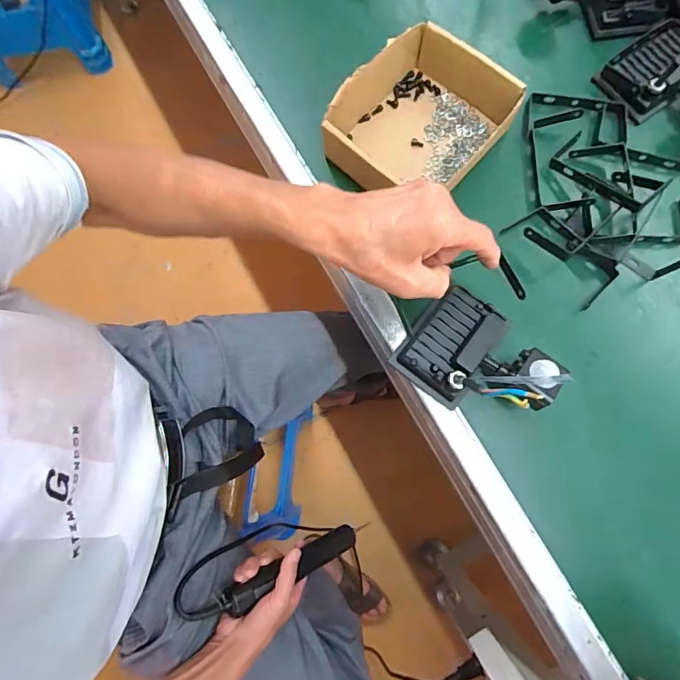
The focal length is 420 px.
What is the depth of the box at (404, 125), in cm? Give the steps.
Endpoints: (475, 48), (359, 186)
Physical size ≈ 18.9 cm
Size in the image = sqrt((475 - 359)^2 + (186 - 48)^2) = 180 px
Distance = focal length * physical size / size in the image = 420 * 18.9 / 180 = 44.1 cm
